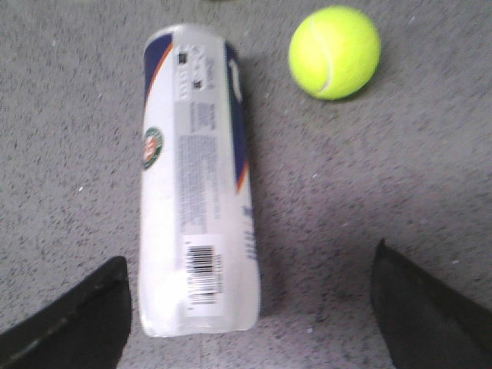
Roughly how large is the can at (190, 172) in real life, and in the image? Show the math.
Real size: about 20.5 cm
Edges: (180, 24), (202, 332)
Size in the image = sqrt((202 - 180)^2 + (332 - 24)^2) = 309 px
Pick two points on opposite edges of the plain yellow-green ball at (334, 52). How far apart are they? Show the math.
Real size: about 6.5 cm
Edges: (289, 52), (380, 52)
Size in the image = 380 - 289 = 91 px
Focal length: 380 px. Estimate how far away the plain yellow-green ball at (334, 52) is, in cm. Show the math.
Depth = focal length * real size / size in the image = 380 * 6.5 / 91 = 27.1 cm
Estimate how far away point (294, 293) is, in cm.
26.6
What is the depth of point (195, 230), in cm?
22.1
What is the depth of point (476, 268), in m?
0.250
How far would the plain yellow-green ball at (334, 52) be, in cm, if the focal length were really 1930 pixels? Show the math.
Depth = focal length * real size / size in the image = 1930 * 6.5 / 91 = 137.9 cm
